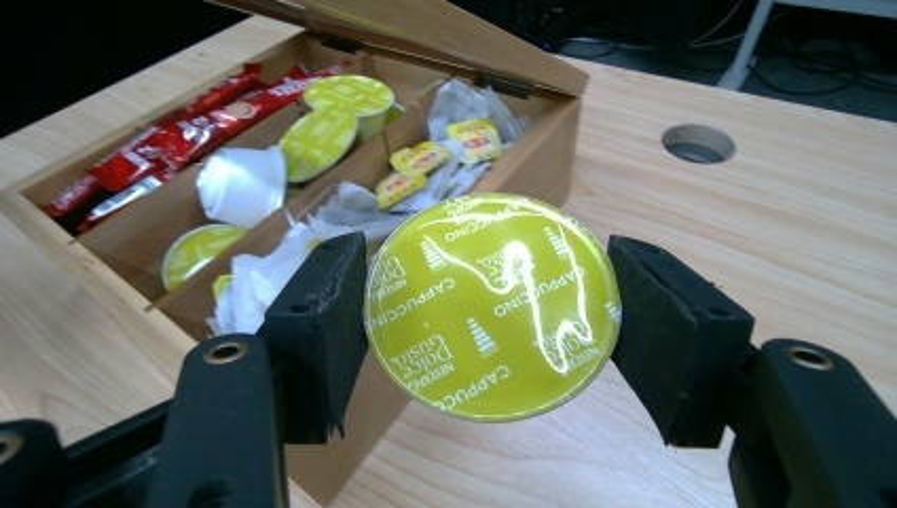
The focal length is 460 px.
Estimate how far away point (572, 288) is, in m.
0.08
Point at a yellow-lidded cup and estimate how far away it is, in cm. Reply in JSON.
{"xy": [493, 295], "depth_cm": 8.3}
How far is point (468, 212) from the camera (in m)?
0.09
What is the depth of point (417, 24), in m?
0.18
